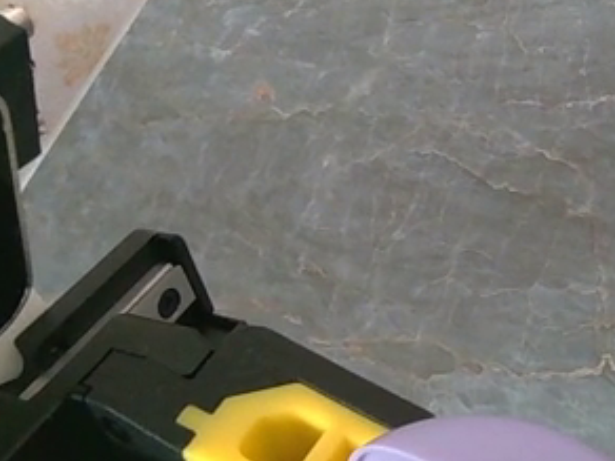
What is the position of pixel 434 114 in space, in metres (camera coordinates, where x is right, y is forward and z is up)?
(0.064, 0.408, 0.058)

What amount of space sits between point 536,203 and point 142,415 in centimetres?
25.7

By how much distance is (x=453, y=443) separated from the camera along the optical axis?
106 millimetres

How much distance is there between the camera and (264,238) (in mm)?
454

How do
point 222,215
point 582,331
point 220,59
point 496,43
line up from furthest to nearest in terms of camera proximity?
point 220,59 > point 222,215 > point 496,43 > point 582,331

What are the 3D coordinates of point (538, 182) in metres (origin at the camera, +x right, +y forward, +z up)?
(0.102, 0.355, 0.022)

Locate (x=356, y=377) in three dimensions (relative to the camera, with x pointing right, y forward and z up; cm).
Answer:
(0.8, 13.5, -2.4)

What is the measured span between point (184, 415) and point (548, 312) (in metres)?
0.23

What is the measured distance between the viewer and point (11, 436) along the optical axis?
12.9 centimetres

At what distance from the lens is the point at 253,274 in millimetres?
448

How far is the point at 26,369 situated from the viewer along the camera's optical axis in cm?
14.7

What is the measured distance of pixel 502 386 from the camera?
0.33 metres

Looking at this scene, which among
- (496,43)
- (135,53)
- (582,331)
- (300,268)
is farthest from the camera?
(135,53)

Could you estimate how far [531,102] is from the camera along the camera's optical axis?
14.66 inches

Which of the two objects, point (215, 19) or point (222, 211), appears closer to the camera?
point (222, 211)

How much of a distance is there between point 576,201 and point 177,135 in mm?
280

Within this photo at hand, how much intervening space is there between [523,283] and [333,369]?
0.22 meters

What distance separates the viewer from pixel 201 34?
56.3cm

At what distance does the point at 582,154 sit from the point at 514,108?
46 millimetres

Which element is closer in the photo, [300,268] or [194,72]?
[300,268]

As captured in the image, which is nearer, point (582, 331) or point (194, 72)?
point (582, 331)

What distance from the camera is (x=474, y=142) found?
1.265 ft

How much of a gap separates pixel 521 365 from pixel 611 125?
111 mm
